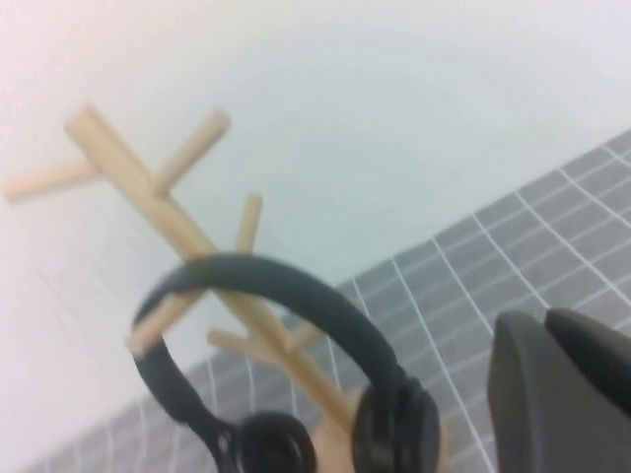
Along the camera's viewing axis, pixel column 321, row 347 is 24.3 inches out.
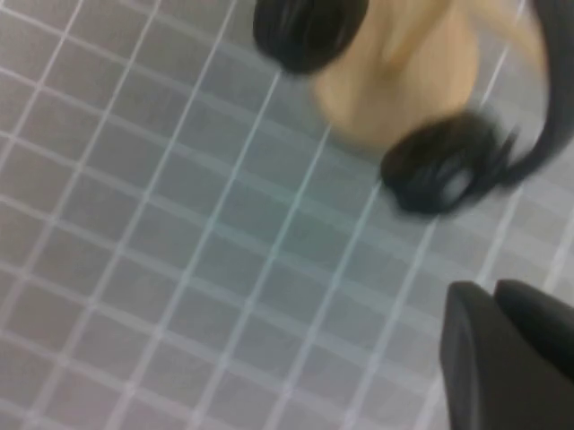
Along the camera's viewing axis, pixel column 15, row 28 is 15.0 inches out.
